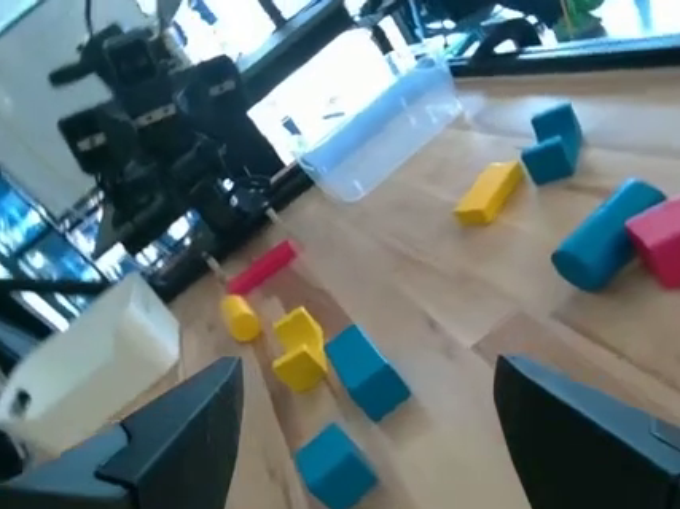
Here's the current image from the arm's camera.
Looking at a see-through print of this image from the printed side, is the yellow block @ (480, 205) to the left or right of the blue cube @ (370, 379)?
right
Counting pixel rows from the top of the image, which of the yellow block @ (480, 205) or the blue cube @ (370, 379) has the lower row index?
the yellow block
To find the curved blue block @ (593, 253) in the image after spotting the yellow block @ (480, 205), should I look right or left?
right
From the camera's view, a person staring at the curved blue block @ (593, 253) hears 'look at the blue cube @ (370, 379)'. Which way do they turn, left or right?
left
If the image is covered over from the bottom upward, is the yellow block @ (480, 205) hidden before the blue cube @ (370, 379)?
no
